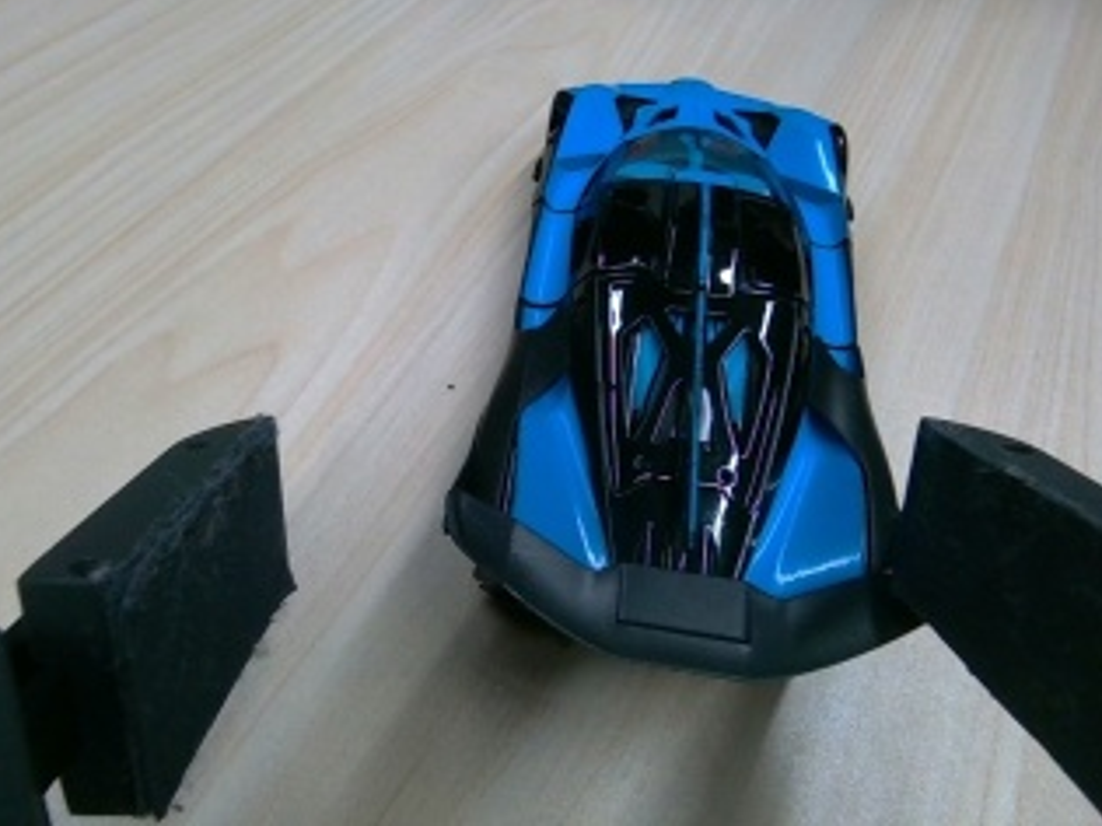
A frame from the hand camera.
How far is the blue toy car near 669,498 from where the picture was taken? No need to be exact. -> 11 centimetres.
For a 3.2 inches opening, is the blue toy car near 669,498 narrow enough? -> Yes.
